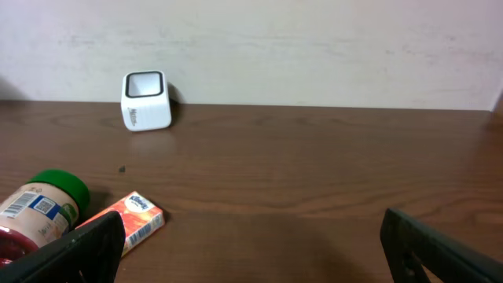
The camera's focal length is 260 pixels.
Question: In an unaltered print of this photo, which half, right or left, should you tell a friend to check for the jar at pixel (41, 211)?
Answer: left

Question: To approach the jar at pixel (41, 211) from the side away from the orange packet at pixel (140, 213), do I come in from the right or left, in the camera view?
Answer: left

